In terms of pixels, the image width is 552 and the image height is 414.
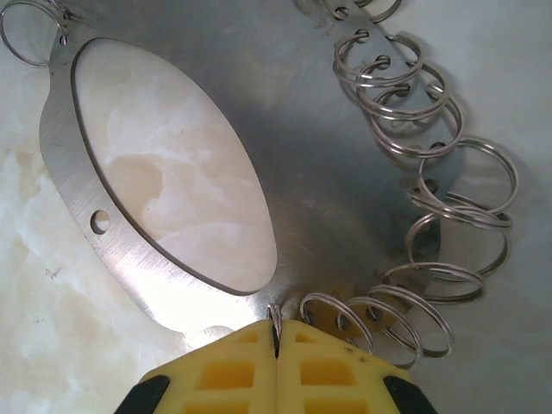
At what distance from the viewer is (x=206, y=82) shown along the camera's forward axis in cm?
11.3

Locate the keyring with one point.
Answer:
[377,136]

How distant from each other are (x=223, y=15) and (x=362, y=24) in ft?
0.15

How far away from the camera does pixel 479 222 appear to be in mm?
82

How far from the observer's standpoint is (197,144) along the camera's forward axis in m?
0.11

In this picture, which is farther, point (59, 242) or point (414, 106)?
point (59, 242)

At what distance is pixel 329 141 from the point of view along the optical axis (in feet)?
0.33

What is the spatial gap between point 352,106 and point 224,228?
0.177 ft

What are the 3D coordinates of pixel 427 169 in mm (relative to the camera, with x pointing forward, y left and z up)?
(89, -40, 11)

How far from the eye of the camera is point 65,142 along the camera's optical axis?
0.437 ft

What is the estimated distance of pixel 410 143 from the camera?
0.298 feet

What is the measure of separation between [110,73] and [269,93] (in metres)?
0.07

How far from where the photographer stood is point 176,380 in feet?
0.21

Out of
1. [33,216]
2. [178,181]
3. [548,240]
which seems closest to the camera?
[548,240]

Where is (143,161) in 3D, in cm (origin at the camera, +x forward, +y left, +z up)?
(12.1, 4.7, 1.7)

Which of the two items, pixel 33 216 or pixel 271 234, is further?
pixel 33 216

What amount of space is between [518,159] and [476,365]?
0.05 meters

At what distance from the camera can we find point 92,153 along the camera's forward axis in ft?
0.42
